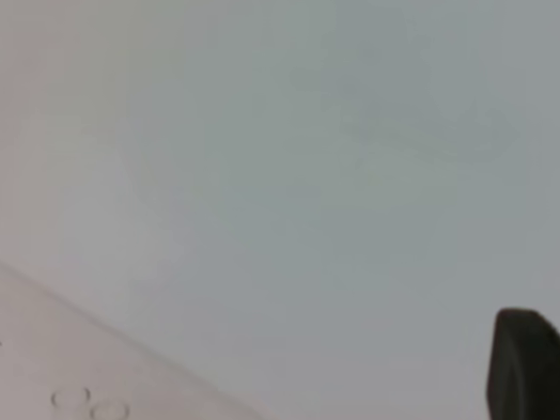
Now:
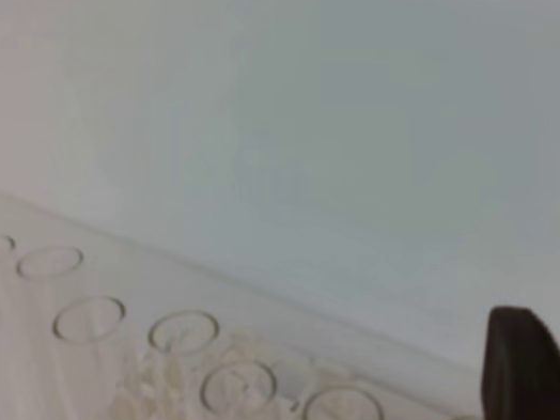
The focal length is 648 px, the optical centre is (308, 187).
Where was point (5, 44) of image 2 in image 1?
[71, 184]
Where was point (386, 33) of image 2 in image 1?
[354, 232]
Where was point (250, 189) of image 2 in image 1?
[244, 325]
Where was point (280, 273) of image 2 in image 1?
[259, 395]
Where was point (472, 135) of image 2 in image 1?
[409, 316]
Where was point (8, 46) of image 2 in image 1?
[73, 186]
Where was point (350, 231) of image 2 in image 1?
[316, 370]
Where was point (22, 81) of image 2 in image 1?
[79, 214]
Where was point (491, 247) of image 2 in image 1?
[418, 401]
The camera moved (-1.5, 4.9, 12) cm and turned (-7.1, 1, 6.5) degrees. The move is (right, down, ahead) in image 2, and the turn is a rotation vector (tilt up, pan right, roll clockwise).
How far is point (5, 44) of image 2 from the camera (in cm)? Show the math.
Match in image 1: (71, 184)
Lens distortion: small
Corrected for the turn = (71, 184) rotated by (7.1, -1, -6.5) degrees = (53, 131)
Shift in y = 131 - 44 = 87 px
Pixels from centre = 131 - 187 = -56 px
Depth = (focal length · move down - pixels from centre · move ahead) / shift = (648 · 4.9 - (-56) · 12) / 87 = (3175.2 - (-672)) / 87 = 3847.2 / 87 = 44.2 cm
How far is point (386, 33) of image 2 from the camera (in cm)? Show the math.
Match in image 1: (354, 232)
Lens distortion: small
Corrected for the turn = (354, 232) rotated by (7.1, -1, -6.5) degrees = (343, 147)
Shift in y = 147 - 33 = 114 px
Pixels from centre = 147 - 187 = -40 px
Depth = (focal length · move down - pixels from centre · move ahead) / shift = (648 · 4.9 - (-40) · 12) / 114 = (3175.2 - (-480)) / 114 = 3655.2 / 114 = 32.1 cm
